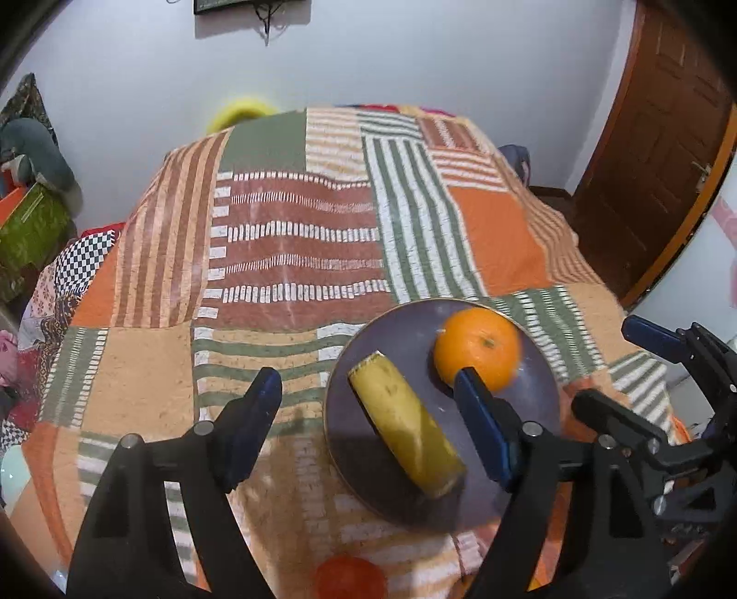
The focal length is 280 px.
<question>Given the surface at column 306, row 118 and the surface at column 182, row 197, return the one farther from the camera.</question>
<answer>The surface at column 306, row 118.</answer>
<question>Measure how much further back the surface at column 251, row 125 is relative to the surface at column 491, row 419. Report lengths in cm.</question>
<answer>25.4 centimeters.</answer>
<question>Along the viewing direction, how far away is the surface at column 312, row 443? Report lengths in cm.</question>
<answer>17.8 centimeters.</answer>
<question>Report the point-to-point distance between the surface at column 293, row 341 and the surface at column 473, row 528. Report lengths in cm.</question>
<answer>21.6 centimeters.</answer>
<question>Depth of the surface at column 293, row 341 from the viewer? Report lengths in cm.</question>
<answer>24.5 centimeters.</answer>
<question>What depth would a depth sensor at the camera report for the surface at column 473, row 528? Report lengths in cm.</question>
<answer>14.2 centimeters.</answer>
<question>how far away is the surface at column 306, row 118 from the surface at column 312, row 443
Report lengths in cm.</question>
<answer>42.4 centimeters.</answer>
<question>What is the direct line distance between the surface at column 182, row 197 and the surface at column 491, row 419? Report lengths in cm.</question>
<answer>35.9 centimeters.</answer>
